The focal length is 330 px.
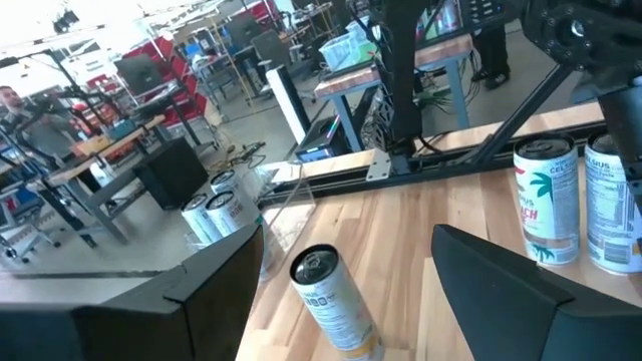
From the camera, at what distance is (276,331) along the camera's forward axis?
1.562ft

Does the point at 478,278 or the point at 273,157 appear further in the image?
the point at 273,157

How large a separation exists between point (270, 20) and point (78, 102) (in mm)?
2826

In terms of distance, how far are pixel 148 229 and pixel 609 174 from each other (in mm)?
3742

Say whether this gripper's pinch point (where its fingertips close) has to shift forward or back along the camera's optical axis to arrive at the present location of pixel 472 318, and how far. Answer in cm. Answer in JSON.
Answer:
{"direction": "back", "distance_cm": 2.6}

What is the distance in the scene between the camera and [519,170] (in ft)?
1.164

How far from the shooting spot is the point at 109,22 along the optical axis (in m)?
4.193

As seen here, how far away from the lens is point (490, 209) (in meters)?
0.511

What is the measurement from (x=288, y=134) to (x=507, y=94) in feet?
8.046

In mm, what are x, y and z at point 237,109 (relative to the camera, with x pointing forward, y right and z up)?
(5445, -1441, 1233)

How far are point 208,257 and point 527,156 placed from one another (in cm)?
36.5

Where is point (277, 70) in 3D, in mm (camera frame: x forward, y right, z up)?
(2642, -373, 917)

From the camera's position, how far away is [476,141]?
2.215 feet

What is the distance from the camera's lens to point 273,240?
0.642 metres

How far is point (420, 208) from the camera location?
58.0 cm

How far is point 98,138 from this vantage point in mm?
3474

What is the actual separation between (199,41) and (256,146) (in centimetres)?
206.6

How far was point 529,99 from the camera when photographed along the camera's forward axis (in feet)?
1.676

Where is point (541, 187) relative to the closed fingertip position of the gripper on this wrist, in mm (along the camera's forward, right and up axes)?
(231, 220, 15)

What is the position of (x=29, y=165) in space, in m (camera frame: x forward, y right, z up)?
(3.418, -3.122, 0.184)

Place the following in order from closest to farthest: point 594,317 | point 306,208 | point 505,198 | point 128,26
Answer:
1. point 594,317
2. point 505,198
3. point 306,208
4. point 128,26

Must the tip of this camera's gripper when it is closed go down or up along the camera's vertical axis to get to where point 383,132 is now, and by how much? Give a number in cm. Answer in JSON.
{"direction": "up", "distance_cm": 11.4}

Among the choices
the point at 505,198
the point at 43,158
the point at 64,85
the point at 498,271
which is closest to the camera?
the point at 498,271

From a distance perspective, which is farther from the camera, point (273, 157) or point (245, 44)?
point (245, 44)

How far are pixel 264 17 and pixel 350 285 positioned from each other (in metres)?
5.381

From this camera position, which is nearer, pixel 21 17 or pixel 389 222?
pixel 389 222

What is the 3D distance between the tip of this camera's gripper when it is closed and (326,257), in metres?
0.228
